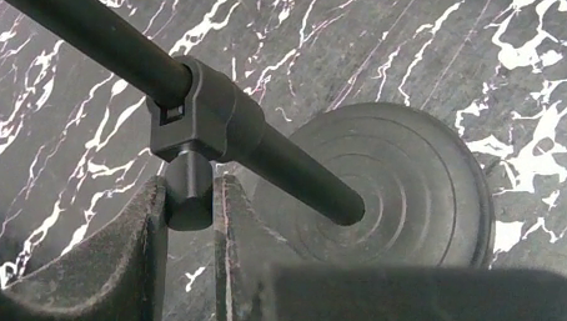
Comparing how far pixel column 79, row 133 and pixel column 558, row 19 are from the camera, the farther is pixel column 79, row 133.
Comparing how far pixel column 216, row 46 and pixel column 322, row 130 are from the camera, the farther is pixel column 216, row 46.
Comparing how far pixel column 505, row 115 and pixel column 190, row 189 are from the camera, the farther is pixel column 505, row 115.
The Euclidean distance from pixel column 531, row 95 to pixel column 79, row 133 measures 29.2 cm.
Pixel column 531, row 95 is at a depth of 24.7 cm.
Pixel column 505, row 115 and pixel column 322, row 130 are 8.1 cm apart.
